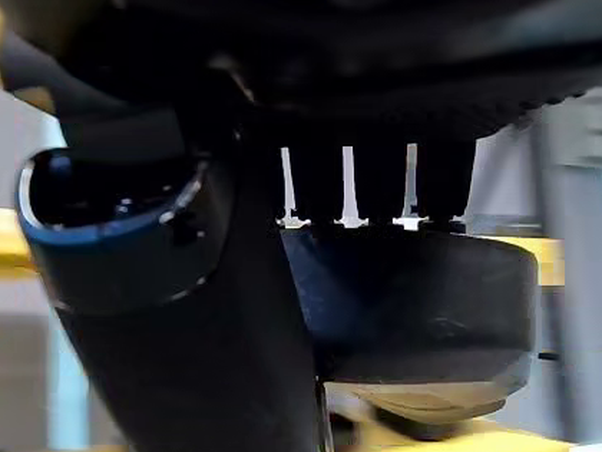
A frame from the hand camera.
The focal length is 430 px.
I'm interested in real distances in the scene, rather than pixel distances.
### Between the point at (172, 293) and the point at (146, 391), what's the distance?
2.0 cm

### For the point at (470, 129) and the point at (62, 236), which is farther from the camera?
the point at (470, 129)

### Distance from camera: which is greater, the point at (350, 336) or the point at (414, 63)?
the point at (350, 336)

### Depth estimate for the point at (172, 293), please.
6.2 cm

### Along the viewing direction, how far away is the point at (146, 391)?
6.9 cm

